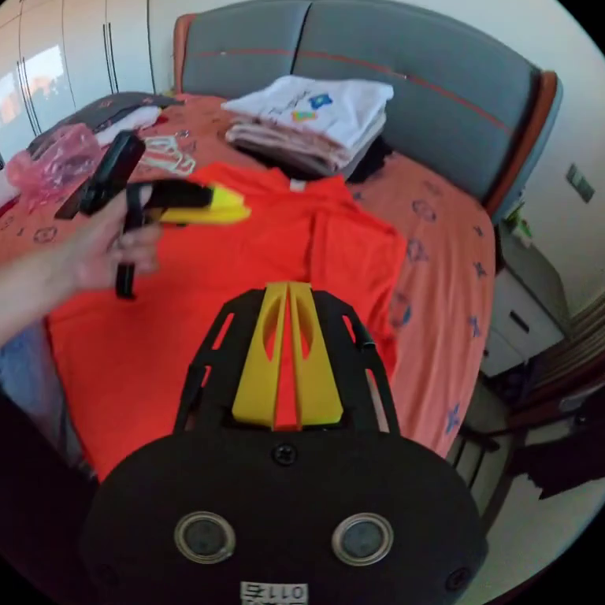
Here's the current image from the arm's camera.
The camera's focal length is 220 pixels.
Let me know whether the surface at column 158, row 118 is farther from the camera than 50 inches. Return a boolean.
false

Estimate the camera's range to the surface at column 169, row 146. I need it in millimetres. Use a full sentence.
The surface at column 169, row 146 has a depth from the camera of 499 millimetres.

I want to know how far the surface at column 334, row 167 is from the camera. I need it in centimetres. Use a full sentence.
Along the camera's viewing axis, the surface at column 334, row 167 is 43.7 centimetres out.

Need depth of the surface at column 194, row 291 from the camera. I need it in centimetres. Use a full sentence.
The depth of the surface at column 194, row 291 is 30.0 centimetres.

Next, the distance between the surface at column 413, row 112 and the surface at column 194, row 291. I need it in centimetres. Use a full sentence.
The direct distance between the surface at column 413, row 112 and the surface at column 194, row 291 works out to 91.4 centimetres.

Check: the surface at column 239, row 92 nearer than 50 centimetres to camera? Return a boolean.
false

